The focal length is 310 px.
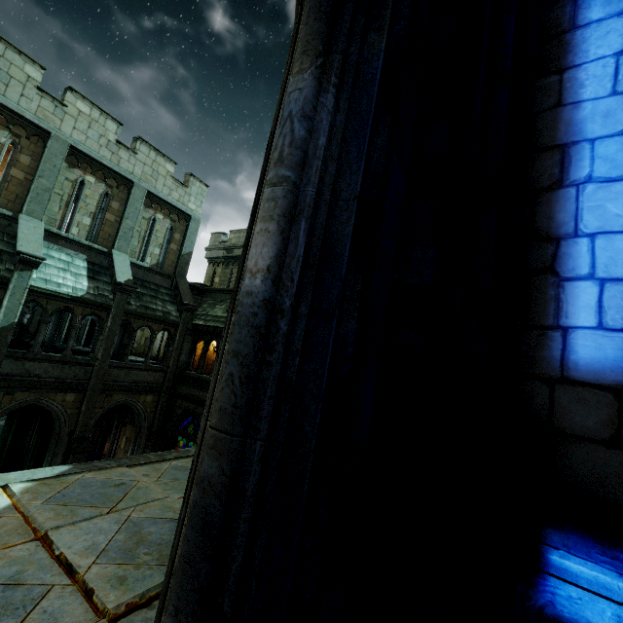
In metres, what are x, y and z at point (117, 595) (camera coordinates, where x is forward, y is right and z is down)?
(1.81, -1.13, 1.65)

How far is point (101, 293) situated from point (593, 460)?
15.0 metres

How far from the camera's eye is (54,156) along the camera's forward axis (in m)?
11.9

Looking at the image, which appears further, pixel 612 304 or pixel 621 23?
pixel 621 23

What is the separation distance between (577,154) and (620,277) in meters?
0.94

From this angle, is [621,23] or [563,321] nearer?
[563,321]

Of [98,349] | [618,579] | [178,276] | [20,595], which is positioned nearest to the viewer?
[618,579]

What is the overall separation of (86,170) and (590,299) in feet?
55.0

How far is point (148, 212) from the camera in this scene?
603 inches

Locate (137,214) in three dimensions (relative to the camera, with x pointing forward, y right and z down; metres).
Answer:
(14.64, -8.17, -4.55)

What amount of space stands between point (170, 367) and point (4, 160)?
37.0 ft

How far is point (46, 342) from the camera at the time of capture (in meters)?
15.6

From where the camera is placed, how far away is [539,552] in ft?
5.22

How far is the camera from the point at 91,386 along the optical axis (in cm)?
1230

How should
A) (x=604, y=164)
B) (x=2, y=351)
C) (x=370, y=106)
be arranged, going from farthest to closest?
(x=2, y=351), (x=604, y=164), (x=370, y=106)

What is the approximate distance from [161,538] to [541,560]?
98.8 inches

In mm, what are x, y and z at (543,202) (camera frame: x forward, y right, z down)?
(2236, 1667, -779)

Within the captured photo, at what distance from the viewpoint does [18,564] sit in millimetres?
1946

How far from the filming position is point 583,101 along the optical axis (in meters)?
2.26

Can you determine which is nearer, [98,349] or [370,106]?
[370,106]

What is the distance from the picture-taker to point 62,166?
1237cm

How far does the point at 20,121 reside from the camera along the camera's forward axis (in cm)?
1120

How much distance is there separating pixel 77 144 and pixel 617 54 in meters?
16.2
